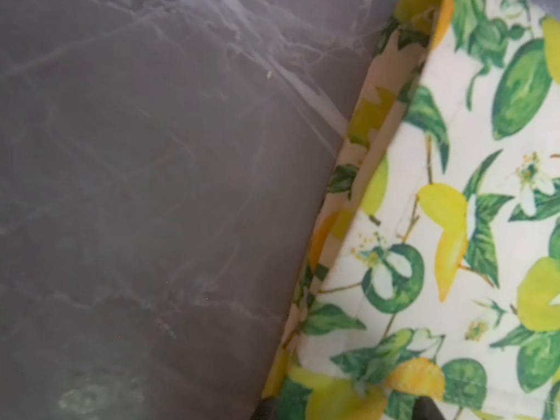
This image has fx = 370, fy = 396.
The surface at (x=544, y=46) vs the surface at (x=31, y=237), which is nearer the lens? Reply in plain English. It's the surface at (x=544, y=46).
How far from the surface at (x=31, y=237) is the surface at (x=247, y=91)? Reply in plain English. Looks like 64 mm.
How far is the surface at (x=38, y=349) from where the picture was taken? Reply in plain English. Looks like 106 mm.
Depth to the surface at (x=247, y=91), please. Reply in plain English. 110 mm, roughly.
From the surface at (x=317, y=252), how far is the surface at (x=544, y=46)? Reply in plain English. It's about 78 mm.
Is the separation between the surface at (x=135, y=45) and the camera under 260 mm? Yep
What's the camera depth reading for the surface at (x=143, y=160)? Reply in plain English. About 108 mm from the camera.
